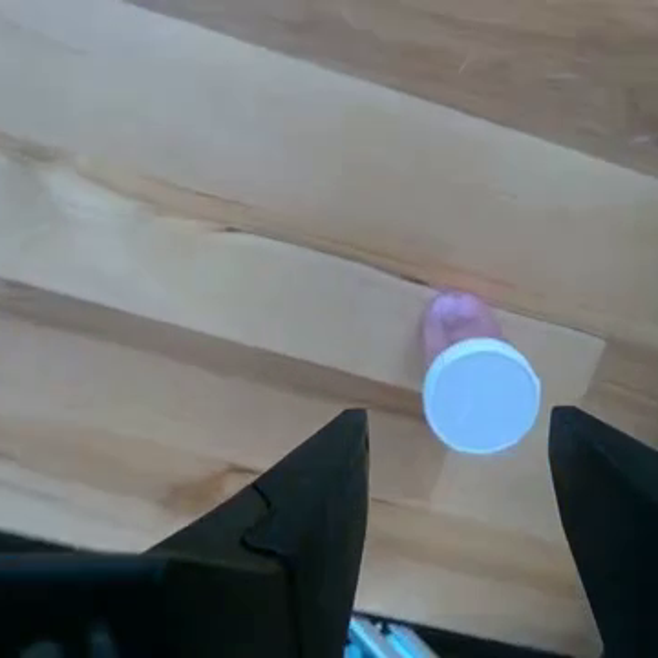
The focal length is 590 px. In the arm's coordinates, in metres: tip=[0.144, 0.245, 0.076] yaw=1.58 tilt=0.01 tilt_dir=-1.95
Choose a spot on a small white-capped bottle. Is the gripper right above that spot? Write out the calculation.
Small white-capped bottle: at (483, 392)
Going straight down, the gripper lands at: (463, 386)
Offset right in the picture: about 0.005 m
Offset up in the picture: about -0.001 m
Picture right, in the arm's axes = (cos(yaw), sin(yaw)) = (cos(1.58), sin(1.58)) = (-0.009, 1.000)
Picture up, in the arm's axes = (-sin(yaw), cos(yaw)) = (-1.000, -0.009)
Move = offset right * picture right + offset up * picture up = 0.005 * (-0.009, 1.000) + (-0.001) * (-1.000, -0.009) = (0.001, 0.005) m
Target = tip + move = (0.144, 0.245) + (0.001, 0.005) = (0.145, 0.250) m
Distance to move = sqrt(0.001^2 + 0.005^2) = 0.005 m
Lined up (within 0.02 m)? 0.005 < 0.02, so yes
